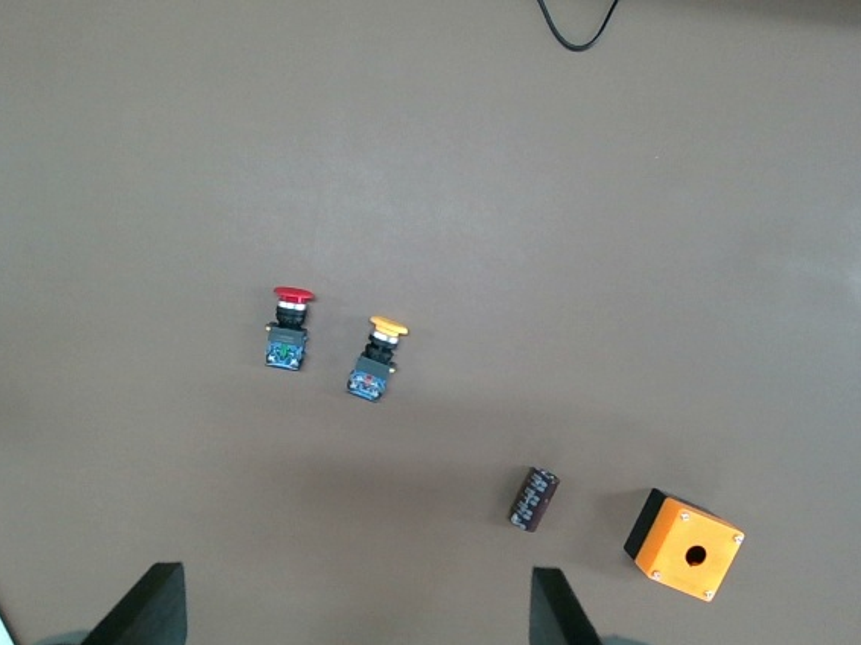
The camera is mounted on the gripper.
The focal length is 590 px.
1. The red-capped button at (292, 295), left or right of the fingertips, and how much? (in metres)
Left: 0.091 m
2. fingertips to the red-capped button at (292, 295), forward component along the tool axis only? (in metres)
Approximately 0.417 m
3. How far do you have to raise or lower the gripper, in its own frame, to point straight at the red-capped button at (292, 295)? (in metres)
Up: 0.081 m
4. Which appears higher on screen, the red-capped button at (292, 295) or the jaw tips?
The red-capped button at (292, 295)
